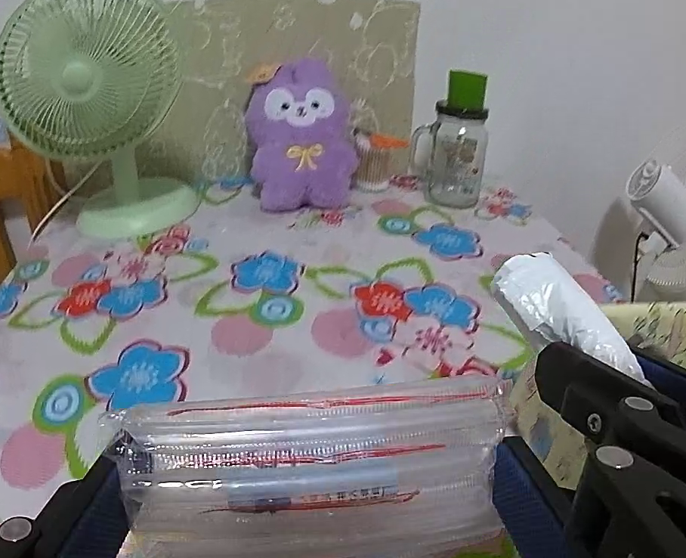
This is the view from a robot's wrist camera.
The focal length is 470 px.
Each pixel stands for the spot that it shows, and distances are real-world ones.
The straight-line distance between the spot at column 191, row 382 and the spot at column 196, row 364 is 19 mm.
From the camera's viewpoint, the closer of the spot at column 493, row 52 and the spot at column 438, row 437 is the spot at column 438, row 437.
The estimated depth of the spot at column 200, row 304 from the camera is 417 mm.
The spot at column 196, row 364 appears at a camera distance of 349 mm.
